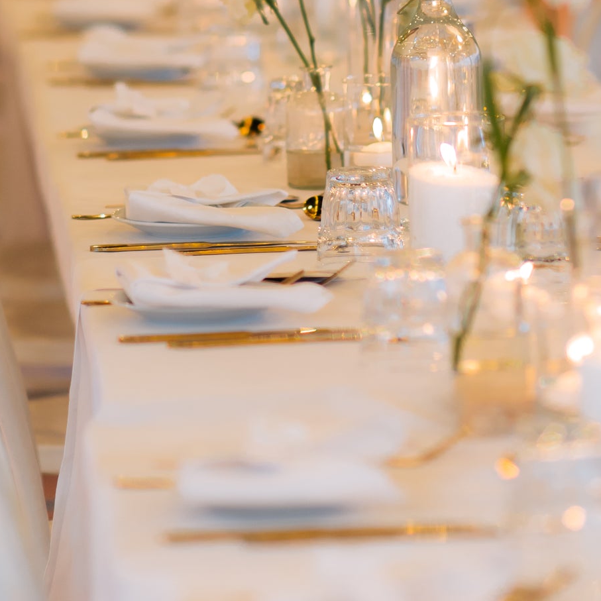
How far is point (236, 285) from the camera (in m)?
3.872
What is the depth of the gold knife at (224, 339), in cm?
383.8
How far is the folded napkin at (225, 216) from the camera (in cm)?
413.6
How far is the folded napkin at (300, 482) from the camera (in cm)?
346.5
